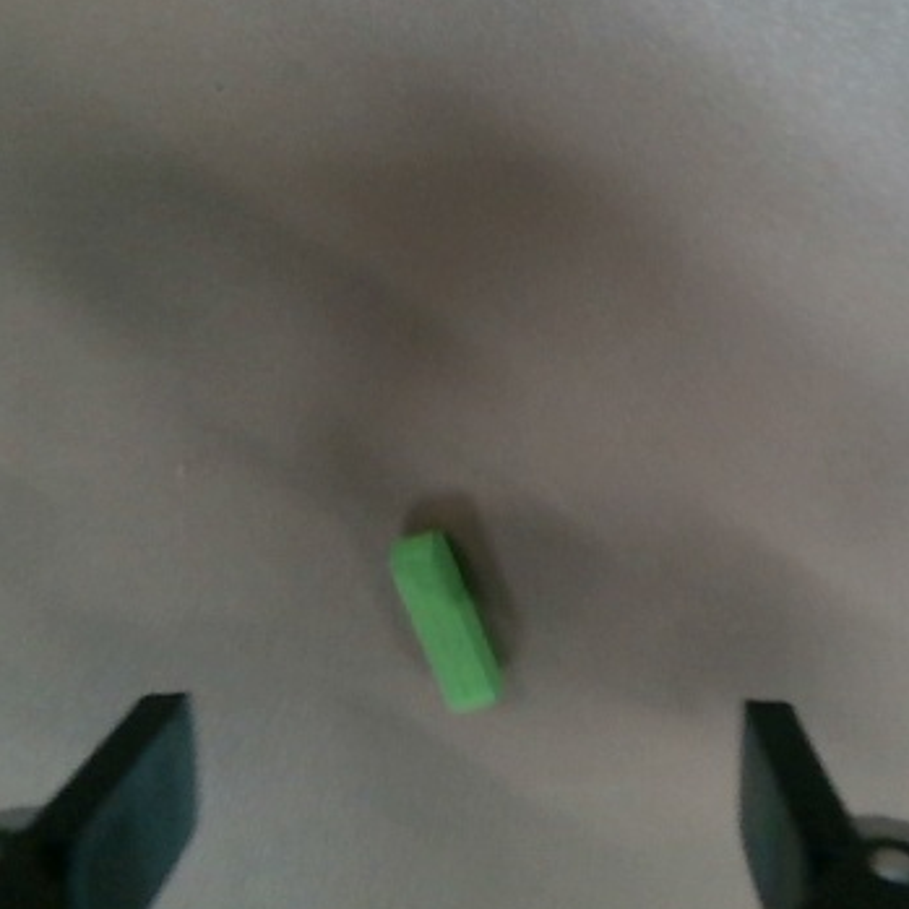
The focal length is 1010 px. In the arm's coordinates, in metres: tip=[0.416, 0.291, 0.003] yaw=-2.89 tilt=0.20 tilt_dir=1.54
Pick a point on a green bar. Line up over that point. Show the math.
Green bar: at (446, 621)
Spot straight below the gripper: (481, 700)
Error right in the image ≈ -0.005 m
Error up in the image ≈ 0.015 m
Image right, in the arm's axes = (cos(yaw), sin(yaw)) = (cos(-2.89), sin(-2.89)) = (-0.969, -0.249)
Image up, in the arm's axes = (-sin(yaw), cos(yaw)) = (0.249, -0.969)
Move = error right × image right + error up × image up = -0.005 × (-0.969, -0.249) + 0.015 × (0.249, -0.969) = (0.009, -0.013) m
New position = tip + move = (0.416, 0.291) + (0.009, -0.013) = (0.425, 0.278) m
Distance to move = √(0.009² + (-0.013)²) = 0.016 m
Lined up before the move (within 0.02 m)? 0.016 < 0.02, so yes
